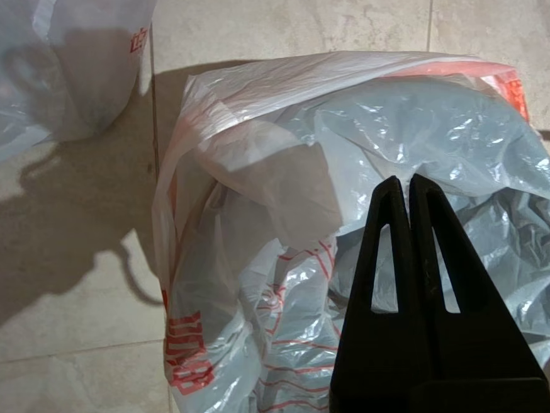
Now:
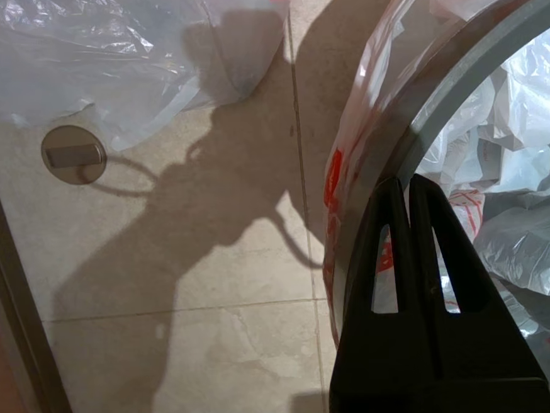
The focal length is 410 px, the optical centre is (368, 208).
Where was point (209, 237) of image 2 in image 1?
[43, 276]
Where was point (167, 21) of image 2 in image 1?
[10, 49]
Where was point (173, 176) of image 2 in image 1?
[1, 209]
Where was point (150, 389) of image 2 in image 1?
out of view
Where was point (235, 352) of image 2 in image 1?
[66, 406]
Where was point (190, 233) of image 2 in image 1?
[18, 273]
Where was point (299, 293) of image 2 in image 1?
[151, 333]
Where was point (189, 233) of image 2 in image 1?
[16, 273]
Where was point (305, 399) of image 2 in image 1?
out of view
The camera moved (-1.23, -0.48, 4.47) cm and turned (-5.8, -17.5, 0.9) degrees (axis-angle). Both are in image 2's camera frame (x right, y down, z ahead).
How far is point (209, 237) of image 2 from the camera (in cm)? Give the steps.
Match in image 1: (43, 276)
Lens distortion: small
Without the rotation = (43, 276) rotated by (5.8, 17.5, -0.9) degrees = (214, 230)
Disparity in y = 230 − 237 = -7 px, too small to triangulate
Estimated depth ≈ 44.2 cm
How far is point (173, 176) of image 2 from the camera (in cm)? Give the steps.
Match in image 1: (1, 209)
Lens distortion: small
Without the rotation = (1, 209) rotated by (5.8, 17.5, -0.9) degrees = (182, 175)
Disparity in x = 182 − 173 = 9 px, too small to triangulate
Estimated depth ≈ 42.0 cm
